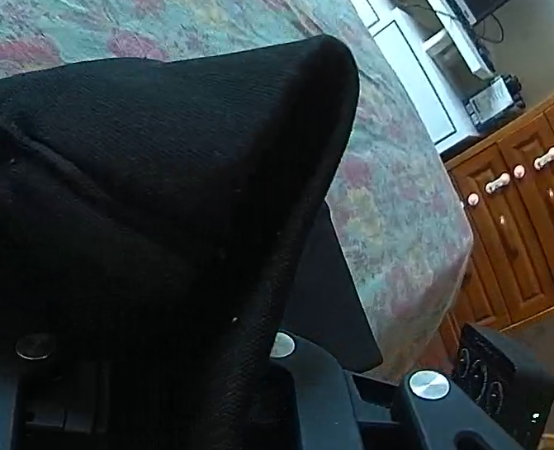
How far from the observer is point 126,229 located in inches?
3.49

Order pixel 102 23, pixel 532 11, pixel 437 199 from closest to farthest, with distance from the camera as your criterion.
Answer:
pixel 102 23 < pixel 437 199 < pixel 532 11

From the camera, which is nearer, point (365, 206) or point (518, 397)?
point (518, 397)

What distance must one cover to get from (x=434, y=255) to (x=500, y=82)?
125.5 centimetres

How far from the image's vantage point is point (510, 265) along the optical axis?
5.170 ft

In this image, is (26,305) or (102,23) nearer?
(26,305)

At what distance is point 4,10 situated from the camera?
288mm

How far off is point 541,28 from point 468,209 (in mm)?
837

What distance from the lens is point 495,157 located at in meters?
1.557

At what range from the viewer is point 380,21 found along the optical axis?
176.3 centimetres

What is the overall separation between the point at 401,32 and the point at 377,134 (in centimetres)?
121.8

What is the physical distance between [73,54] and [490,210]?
5.070 feet

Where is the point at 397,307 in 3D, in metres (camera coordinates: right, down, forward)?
(0.138, 0.095, 0.558)

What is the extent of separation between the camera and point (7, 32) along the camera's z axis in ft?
0.930

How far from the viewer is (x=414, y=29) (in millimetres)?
1772

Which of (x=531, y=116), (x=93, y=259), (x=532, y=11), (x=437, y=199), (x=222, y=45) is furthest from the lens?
(x=532, y=11)

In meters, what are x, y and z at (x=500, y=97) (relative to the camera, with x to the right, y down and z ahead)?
(0.828, -0.406, 1.670)

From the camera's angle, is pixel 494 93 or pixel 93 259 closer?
pixel 93 259

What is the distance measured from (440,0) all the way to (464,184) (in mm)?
660

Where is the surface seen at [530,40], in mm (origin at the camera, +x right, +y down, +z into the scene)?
(1082, -673, 1801)

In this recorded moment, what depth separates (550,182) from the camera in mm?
1462

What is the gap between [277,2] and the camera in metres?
0.647

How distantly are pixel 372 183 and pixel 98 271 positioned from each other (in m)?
0.571
